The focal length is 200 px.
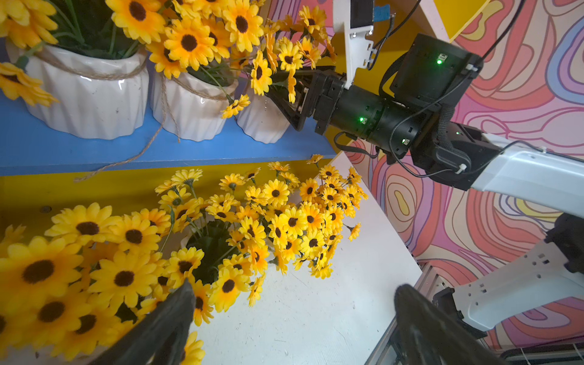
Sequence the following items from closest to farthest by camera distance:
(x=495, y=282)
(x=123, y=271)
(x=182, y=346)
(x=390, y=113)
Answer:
(x=182, y=346) → (x=123, y=271) → (x=390, y=113) → (x=495, y=282)

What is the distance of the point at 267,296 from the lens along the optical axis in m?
0.354

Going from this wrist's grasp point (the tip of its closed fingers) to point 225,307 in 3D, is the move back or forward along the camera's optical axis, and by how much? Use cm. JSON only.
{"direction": "forward", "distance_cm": 9.4}

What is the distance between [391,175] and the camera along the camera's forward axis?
79.8cm

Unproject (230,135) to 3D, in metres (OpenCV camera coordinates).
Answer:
(-0.096, -0.063, 0.313)

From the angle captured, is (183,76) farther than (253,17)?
Yes

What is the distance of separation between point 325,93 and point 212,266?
0.224m

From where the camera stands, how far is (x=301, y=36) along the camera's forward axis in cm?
27.8

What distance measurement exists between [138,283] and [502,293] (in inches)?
20.51

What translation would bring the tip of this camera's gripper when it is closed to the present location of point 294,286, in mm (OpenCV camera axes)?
(3, 142, 298)

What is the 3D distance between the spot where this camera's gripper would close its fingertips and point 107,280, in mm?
136

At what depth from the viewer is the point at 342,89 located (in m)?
0.247

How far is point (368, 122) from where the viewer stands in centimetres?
26.1

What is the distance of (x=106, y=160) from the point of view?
198mm

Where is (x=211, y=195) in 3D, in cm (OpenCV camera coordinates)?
(-13.4, 2.5, 33.5)

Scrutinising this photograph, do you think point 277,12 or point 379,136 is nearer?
point 379,136

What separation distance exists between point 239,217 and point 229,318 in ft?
0.535

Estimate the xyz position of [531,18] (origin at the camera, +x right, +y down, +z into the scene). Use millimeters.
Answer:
(607, -385, 517)

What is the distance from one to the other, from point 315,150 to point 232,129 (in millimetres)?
183

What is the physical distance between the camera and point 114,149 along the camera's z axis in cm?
20.7

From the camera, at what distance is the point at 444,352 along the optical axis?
65 millimetres

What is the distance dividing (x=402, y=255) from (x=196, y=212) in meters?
0.662

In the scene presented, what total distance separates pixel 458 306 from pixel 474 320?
0.090ft

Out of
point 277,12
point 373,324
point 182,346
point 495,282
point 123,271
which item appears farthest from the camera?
point 277,12

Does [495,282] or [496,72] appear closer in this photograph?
[495,282]

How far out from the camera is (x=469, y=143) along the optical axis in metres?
0.237

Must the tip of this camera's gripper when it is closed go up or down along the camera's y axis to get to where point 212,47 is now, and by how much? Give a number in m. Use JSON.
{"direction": "up", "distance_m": 0.158}
